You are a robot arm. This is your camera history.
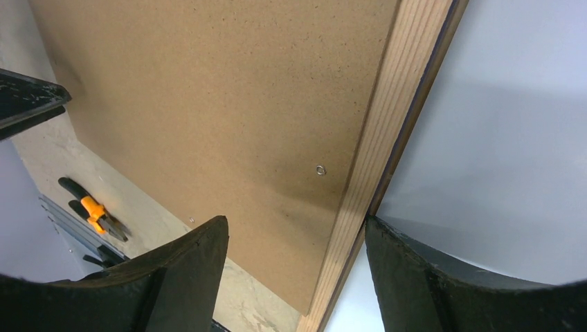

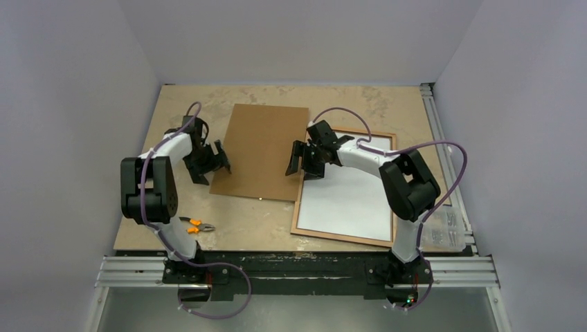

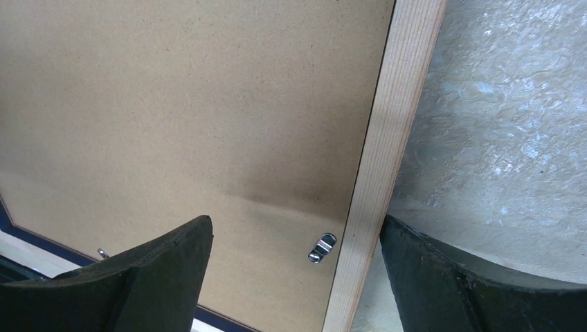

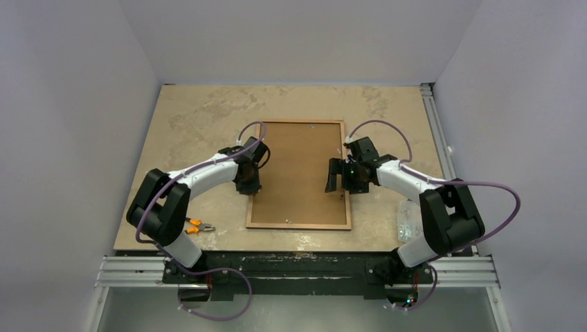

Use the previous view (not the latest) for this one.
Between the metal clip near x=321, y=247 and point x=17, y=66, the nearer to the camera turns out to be the metal clip near x=321, y=247.
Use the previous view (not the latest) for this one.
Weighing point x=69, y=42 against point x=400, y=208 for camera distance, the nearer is point x=400, y=208.
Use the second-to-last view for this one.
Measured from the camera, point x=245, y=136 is 153 mm away.
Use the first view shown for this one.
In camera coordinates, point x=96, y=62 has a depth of 223 mm.
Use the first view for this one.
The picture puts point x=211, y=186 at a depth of 211 mm.
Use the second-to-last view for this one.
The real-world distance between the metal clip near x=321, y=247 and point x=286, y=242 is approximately 21 mm.
